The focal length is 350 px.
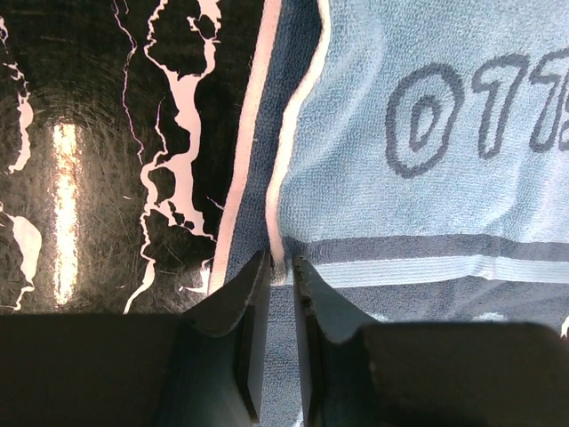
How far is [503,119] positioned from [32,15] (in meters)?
0.186

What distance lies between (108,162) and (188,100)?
37mm

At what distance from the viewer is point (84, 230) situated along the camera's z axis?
5.17 inches

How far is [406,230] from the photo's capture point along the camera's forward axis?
0.166 m

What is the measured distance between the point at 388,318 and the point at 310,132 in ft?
0.368

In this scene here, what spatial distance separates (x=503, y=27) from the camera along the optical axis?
13.9cm

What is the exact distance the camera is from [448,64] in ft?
0.457

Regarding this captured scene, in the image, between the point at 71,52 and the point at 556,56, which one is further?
the point at 556,56

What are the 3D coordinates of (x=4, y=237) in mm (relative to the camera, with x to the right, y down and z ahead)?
(-102, 7, 124)

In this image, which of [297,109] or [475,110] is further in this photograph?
[475,110]

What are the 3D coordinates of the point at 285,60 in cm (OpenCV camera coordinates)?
(0.0, -5.7, 12.6)

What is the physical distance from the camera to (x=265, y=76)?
0.418 feet

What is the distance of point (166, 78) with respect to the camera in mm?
122

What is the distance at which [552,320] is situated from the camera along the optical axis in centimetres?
23.6

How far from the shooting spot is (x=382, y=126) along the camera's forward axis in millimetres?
143

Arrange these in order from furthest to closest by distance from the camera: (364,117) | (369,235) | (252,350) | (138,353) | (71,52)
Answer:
(369,235) → (364,117) → (71,52) → (252,350) → (138,353)

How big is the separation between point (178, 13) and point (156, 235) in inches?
3.21

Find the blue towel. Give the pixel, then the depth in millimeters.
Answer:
(427,205), 164 millimeters
